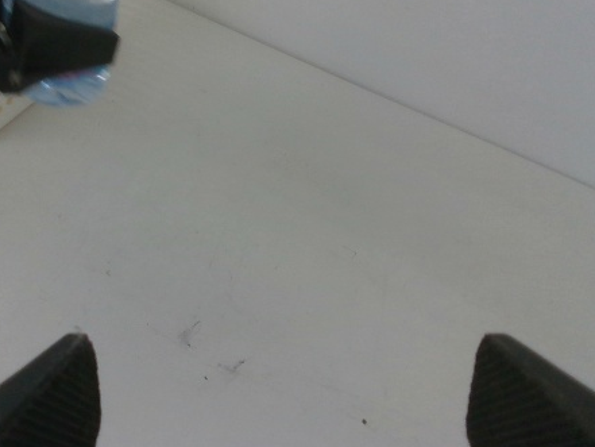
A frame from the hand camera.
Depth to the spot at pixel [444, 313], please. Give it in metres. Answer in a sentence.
Looking through the camera, the spot at pixel [444, 313] is about 0.518 m away.
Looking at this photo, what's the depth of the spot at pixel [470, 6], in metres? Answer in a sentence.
Along the camera's viewing axis, the spot at pixel [470, 6] is 0.579 m out.
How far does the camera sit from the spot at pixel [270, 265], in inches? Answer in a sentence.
The depth of the spot at pixel [270, 265] is 21.0 in.
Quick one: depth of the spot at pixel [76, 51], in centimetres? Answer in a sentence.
In this image, the depth of the spot at pixel [76, 51] is roughly 34.3 cm.
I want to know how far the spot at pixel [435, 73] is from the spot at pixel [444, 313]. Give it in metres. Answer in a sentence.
Going straight from the spot at pixel [435, 73] to the spot at pixel [444, 313] covers 0.263 m.
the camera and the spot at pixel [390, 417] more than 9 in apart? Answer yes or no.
yes
